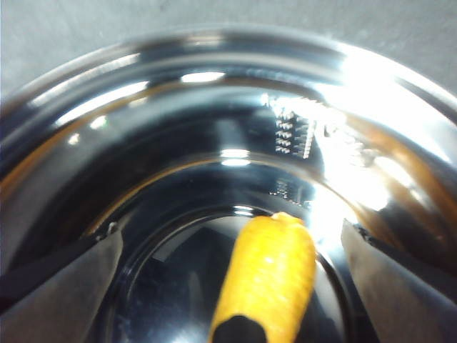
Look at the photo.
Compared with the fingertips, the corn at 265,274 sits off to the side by 14 mm to the right.
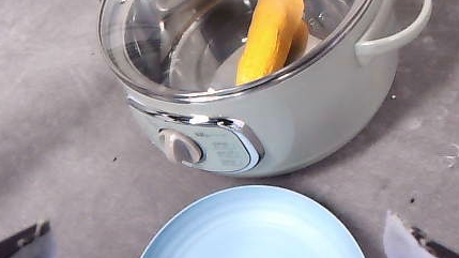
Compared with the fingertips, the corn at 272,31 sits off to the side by 42 mm to the right.
